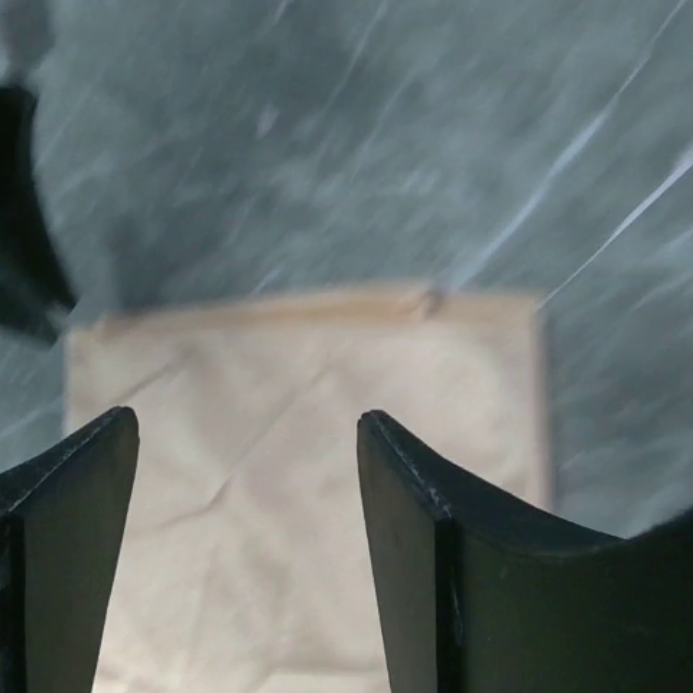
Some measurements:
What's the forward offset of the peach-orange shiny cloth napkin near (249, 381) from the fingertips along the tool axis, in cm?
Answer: around 11.5 cm
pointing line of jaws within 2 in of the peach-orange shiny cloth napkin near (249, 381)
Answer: nope
